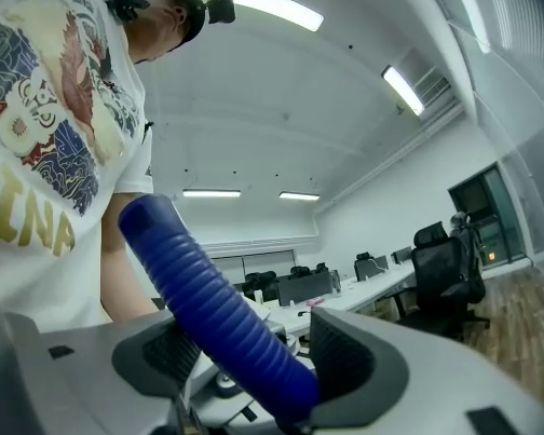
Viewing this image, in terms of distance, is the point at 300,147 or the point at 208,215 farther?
the point at 208,215

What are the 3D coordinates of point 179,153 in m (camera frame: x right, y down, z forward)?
(-1.883, -1.354, 2.927)

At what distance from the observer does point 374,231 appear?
3.98m

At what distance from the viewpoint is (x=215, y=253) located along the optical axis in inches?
165.78

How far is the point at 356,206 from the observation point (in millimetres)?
4458

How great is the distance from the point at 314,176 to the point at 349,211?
1.46m

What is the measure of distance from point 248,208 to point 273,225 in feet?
3.12

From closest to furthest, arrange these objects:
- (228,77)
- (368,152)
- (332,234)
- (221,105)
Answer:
(228,77)
(221,105)
(368,152)
(332,234)

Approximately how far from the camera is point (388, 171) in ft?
11.89

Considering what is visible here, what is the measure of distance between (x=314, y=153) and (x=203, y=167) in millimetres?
2618

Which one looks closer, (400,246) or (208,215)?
(400,246)

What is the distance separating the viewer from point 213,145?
2.97m

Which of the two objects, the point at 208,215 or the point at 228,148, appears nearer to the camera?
the point at 228,148

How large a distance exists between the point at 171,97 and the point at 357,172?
15.240 feet

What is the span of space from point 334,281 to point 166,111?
3470mm

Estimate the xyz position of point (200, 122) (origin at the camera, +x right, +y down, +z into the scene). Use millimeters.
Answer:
(-1227, -1704, 2473)

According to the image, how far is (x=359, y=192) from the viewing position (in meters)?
4.36

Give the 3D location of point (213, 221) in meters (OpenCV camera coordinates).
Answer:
(-1.692, 0.116, 4.459)

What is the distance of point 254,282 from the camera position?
2.93m

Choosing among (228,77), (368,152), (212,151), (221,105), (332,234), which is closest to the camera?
(228,77)

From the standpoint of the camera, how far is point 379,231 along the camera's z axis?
385.7cm

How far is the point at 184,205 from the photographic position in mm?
4237

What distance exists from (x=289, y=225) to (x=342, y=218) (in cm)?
169.9
